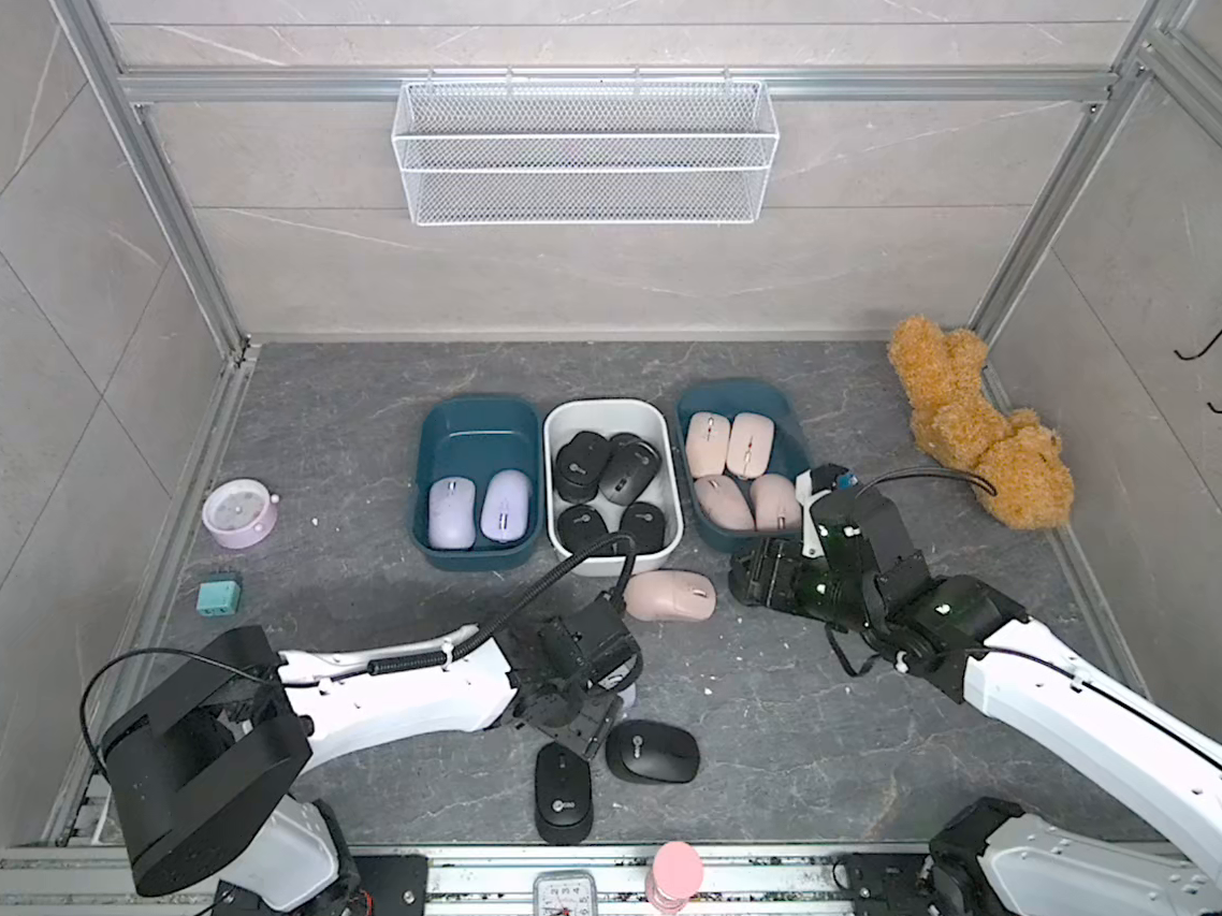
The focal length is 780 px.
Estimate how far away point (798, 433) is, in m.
1.093
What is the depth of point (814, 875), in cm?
76.8
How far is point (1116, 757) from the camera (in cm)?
47.6
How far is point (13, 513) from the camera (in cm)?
78.7
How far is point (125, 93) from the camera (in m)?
0.929
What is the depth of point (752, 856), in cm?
78.6
